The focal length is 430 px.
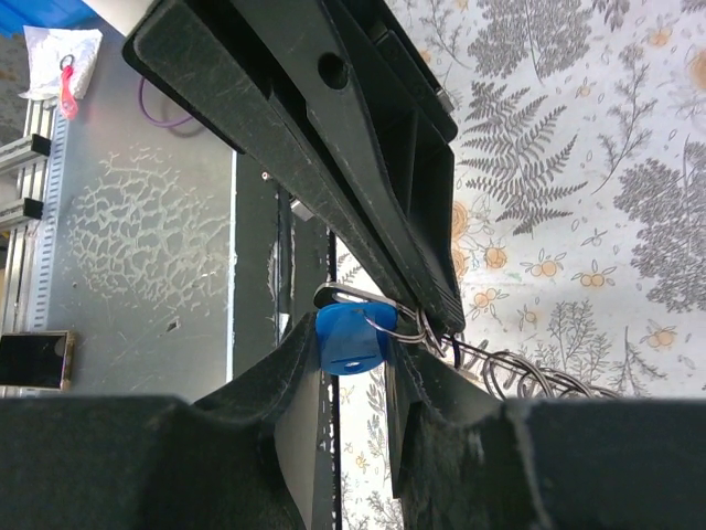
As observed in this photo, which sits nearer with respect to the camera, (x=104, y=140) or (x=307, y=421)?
(x=307, y=421)

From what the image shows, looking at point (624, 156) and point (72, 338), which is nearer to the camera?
point (624, 156)

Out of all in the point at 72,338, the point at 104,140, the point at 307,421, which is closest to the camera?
the point at 307,421

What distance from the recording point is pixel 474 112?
40.5cm

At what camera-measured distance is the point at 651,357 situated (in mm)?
316

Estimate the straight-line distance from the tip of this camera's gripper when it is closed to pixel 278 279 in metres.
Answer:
0.322

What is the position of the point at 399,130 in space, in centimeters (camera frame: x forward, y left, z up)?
(15.0, -1.5, 4.8)

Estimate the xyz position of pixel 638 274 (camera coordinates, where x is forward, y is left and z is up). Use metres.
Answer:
(0.328, -0.216, -0.003)

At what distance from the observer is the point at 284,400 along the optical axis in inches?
3.08

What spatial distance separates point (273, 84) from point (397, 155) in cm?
4.5

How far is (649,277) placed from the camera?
325mm

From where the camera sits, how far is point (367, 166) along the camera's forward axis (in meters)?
0.121

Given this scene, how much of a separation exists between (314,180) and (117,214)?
0.567 meters

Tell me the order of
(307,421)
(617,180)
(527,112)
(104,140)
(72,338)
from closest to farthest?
(307,421), (617,180), (527,112), (72,338), (104,140)

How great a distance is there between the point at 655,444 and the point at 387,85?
0.444 ft

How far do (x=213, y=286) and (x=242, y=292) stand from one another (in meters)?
0.044

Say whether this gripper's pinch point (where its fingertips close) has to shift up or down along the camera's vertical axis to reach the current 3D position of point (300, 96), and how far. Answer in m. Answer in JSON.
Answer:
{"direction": "up", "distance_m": 0.070}

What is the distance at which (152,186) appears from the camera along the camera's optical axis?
22.50 inches

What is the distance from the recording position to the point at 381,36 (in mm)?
138

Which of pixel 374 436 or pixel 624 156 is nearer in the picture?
pixel 624 156

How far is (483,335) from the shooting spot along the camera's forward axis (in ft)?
1.208

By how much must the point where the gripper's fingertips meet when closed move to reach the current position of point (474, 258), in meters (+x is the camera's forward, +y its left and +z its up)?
(0.233, -0.105, 0.028)

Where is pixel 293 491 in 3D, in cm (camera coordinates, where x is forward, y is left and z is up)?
(8.9, 1.3, -4.6)

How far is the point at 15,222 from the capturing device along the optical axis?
67.2cm

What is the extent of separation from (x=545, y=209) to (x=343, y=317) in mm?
299

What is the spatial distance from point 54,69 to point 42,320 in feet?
1.372

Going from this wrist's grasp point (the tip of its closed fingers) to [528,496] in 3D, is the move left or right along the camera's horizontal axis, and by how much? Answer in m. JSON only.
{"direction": "right", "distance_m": 0.016}
